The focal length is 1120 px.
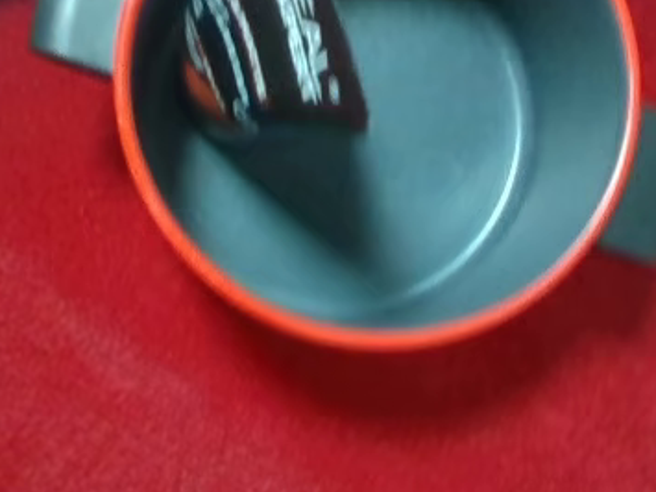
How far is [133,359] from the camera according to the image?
35.8 centimetres

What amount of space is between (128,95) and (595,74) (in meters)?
0.138

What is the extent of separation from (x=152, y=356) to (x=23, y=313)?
4.3 cm

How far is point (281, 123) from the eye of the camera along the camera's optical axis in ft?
0.953

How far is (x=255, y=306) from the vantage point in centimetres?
29.7

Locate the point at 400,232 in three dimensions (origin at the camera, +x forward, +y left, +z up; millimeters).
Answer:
(373, -24, 5)

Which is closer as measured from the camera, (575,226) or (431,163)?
(575,226)

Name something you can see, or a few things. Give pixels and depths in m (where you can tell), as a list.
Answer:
- pot (226, 270)
- tube (270, 10): 0.269 m

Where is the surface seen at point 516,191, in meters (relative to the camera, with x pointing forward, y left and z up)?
(0.378, -0.062, 0.018)

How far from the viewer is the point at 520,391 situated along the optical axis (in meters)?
0.383

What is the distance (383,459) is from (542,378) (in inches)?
2.40

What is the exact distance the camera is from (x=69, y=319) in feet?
1.165

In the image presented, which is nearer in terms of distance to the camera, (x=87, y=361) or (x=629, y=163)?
(x=629, y=163)

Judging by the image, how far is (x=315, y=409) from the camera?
1.210ft

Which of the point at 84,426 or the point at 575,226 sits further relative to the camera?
the point at 84,426

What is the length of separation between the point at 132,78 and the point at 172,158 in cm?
6.8

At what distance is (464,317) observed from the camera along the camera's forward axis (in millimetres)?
310

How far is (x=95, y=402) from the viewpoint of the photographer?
35.5 centimetres
